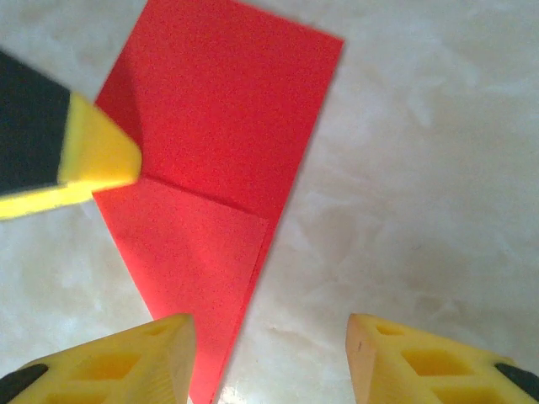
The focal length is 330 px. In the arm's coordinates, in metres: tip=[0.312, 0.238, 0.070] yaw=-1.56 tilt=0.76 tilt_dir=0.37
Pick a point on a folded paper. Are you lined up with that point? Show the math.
Folded paper: at (220, 144)
Going straight down, the gripper lands at: (313, 315)
Error right in the picture ≈ -0.041 m
Error up in the picture ≈ 0.083 m
Picture right, in the arm's axes = (cos(yaw), sin(yaw)) = (cos(-1.56), sin(-1.56)) = (0.011, -1.000)
Picture up, in the arm's axes = (-sin(yaw), cos(yaw)) = (1.000, 0.011)
Move = error right × picture right + error up × picture up = -0.041 × (0.011, -1.000) + 0.083 × (1.000, 0.011) = (0.083, 0.042) m
Target = tip + move = (0.312, 0.238) + (0.083, 0.042) = (0.395, 0.280) m
Length of the move = √(0.083² + 0.042²) = 0.093 m
Lined up (within 0.02 m)? 0.093 ≥ 0.02, so no
